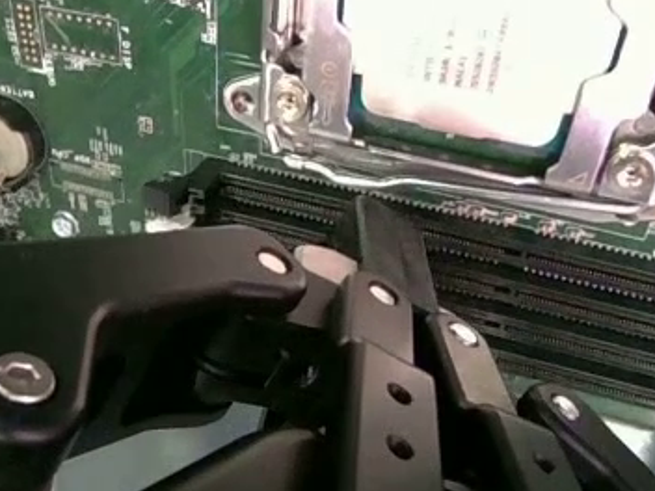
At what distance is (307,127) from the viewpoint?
0.161 metres

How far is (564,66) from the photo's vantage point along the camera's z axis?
0.446 feet

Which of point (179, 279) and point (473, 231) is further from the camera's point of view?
point (473, 231)

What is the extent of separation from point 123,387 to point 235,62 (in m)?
0.087

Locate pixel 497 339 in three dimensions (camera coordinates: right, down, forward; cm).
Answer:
(4.1, 2.3, 17.8)

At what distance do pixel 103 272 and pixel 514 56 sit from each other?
0.085 m

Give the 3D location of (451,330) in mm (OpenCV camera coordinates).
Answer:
(22, 15, 128)

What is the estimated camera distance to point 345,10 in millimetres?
143

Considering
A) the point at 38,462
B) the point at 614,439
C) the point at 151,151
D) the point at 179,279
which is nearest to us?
the point at 38,462

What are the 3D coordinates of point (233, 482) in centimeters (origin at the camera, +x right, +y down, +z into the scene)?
(-1.0, 2.6, 7.8)

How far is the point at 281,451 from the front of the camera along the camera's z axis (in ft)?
0.281

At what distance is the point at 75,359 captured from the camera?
0.255 feet

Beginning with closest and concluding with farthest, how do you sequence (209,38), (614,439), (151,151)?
(614,439) < (209,38) < (151,151)

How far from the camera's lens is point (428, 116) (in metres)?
0.147

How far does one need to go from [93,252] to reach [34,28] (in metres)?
0.101

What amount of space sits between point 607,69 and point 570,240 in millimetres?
40

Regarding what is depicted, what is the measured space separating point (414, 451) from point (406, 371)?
0.018 meters

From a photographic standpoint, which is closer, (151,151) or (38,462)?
(38,462)

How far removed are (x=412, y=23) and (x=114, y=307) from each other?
0.267 feet

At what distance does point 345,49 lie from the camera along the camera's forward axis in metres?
0.146

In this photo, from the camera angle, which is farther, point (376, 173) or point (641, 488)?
point (376, 173)

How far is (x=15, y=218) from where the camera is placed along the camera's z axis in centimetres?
21.0

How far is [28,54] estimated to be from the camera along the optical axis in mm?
179
